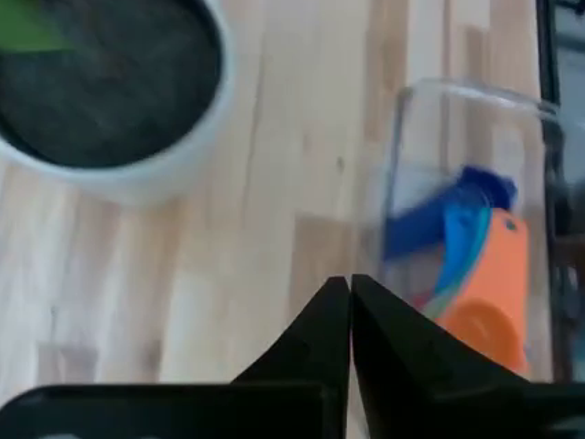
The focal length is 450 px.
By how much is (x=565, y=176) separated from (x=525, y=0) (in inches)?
8.00

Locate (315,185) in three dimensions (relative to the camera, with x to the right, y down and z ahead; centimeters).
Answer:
(2.0, -2.9, 37.9)

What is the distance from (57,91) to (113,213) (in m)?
0.12

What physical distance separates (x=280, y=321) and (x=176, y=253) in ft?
0.31

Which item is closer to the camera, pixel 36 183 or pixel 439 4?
pixel 36 183

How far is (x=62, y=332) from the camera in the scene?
0.32m

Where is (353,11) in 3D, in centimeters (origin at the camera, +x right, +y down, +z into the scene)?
(5.9, -20.1, 42.7)

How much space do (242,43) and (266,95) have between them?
5.4cm

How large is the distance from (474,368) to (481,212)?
0.29 meters

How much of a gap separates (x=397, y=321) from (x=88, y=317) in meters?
0.30

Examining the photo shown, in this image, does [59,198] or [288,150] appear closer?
[59,198]

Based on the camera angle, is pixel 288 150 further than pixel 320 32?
No

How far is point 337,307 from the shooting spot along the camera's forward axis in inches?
3.31

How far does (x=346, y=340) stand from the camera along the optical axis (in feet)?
0.23

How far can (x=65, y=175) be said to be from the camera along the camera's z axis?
0.21 metres

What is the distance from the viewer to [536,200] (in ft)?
1.35

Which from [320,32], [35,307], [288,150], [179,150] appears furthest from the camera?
[320,32]

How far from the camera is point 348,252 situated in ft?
1.21

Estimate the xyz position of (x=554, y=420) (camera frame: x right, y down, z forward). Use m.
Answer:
(0.021, 0.016, 0.035)

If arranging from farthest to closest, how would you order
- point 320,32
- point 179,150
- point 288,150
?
point 320,32 > point 288,150 > point 179,150

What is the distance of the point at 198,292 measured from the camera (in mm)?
343

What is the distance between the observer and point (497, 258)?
0.31 meters

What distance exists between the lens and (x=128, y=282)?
336 millimetres
